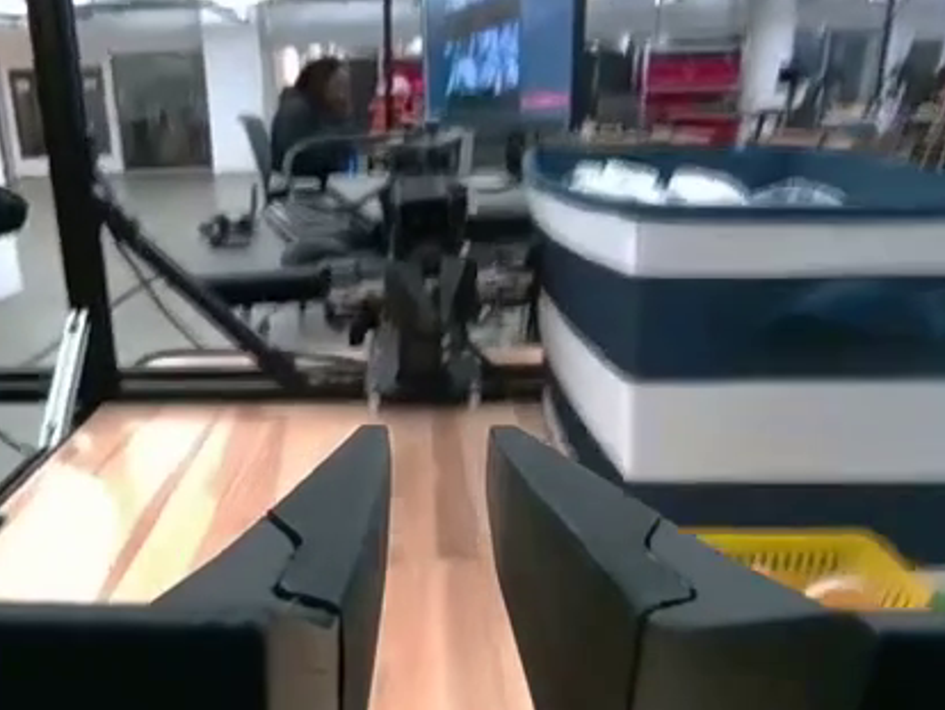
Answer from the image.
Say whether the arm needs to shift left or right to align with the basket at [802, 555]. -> right
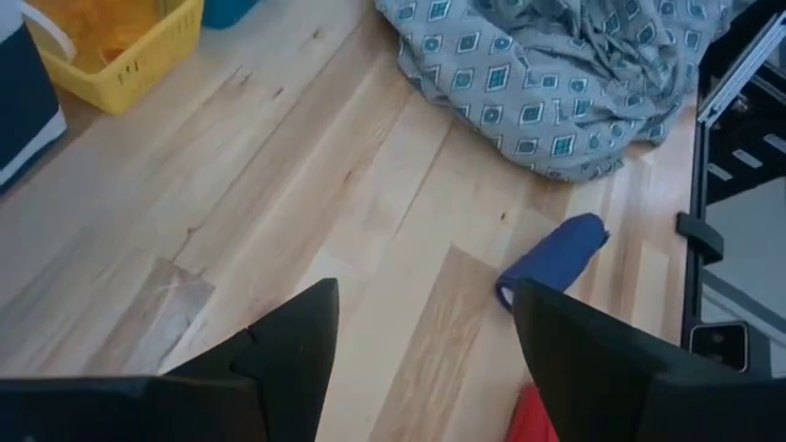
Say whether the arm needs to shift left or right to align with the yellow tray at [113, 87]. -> left
